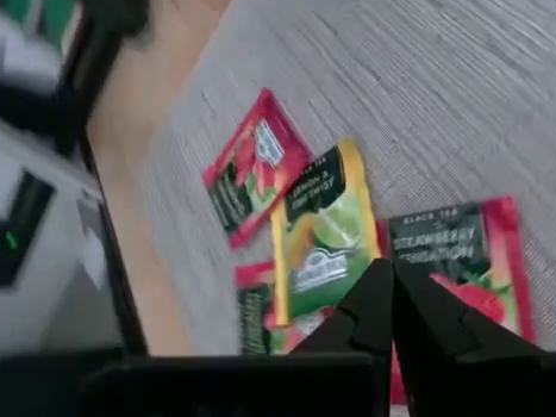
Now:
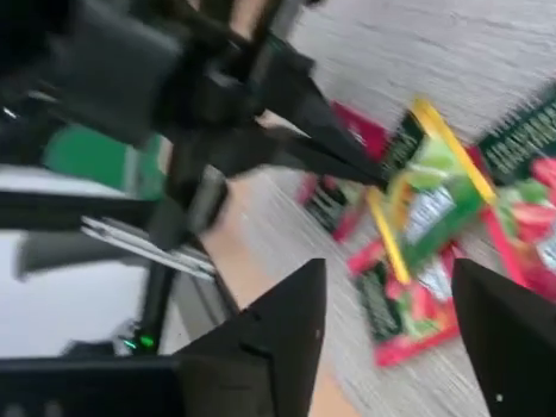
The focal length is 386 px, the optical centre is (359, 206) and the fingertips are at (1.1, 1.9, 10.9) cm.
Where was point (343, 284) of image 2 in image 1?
[228, 287]
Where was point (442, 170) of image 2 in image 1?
[347, 234]
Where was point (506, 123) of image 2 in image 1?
[420, 215]
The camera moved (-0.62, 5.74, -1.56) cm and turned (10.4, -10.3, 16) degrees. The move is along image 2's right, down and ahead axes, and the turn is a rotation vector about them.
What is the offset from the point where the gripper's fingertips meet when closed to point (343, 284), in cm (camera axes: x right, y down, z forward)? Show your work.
Match in image 1: (228, 287)
Lens distortion: small
Corrected for the turn = (228, 287) rotated by (-10.4, 10.3, -16) degrees = (333, 383)
Parallax in y = 383 - 284 = 99 px
Pixels from centre = 383 - 206 = 177 px
Depth = (focal length · move down - pixels from centre · move ahead) / parallax = (386 · 5.74 - 177 · (-1.56)) / 99 = (2215.64 - (-276.12)) / 99 = 2491.76 / 99 = 25.2 cm
Right of the camera = (x - centre x) · depth / focal length = (343 - 359) · 25.2 / 386 = -1.0 cm
Down from the camera = (y - centre y) · depth / focal length = (284 - 206) · 25.2 / 386 = 5.1 cm
Offset = (right, down, depth) - fingertips = (-1.0, 5.1, 25.2) - (1.1, 1.9, 10.9) = (-2.1, 3.2, 14.3) cm
Would closing now pinch that exact spot? no
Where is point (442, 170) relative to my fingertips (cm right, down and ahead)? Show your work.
Match in image 1: (347, 234)
Lens distortion: small
Corrected for the turn = (347, 234) rotated by (-10.4, 10.3, -16) degrees = (435, 299)
Parallax in y = 299 - 170 = 129 px
Pixels from centre = 299 - 206 = 93 px
Depth = (focal length · move down - pixels from centre · move ahead) / parallax = (386 · 5.74 - 93 · (-1.56)) / 129 = (2215.64 - (-145.08)) / 129 = 2360.72 / 129 = 18.3 cm
Right of the camera = (x - centre x) · depth / focal length = (442 - 359) · 18.3 / 386 = 3.9 cm
Down from the camera = (y - centre y) · depth / focal length = (170 - 206) · 18.3 / 386 = -1.7 cm
Offset = (right, down, depth) - fingertips = (3.9, -1.7, 18.3) - (1.1, 1.9, 10.9) = (2.8, -3.6, 7.4) cm
Would closing now pinch that exact spot? no
